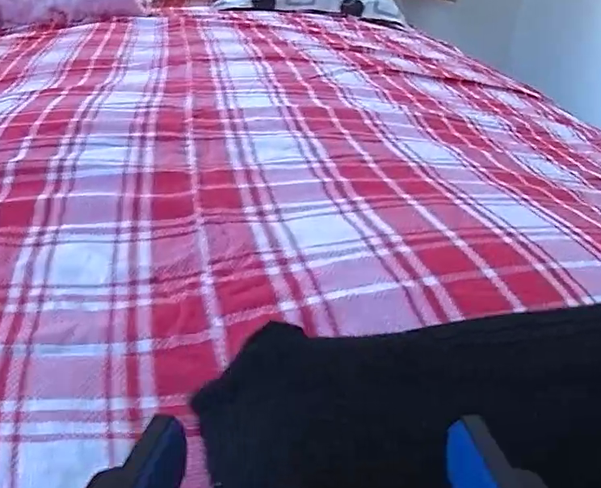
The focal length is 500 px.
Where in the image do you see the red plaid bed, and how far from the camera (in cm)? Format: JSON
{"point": [168, 231], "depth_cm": 33.9}
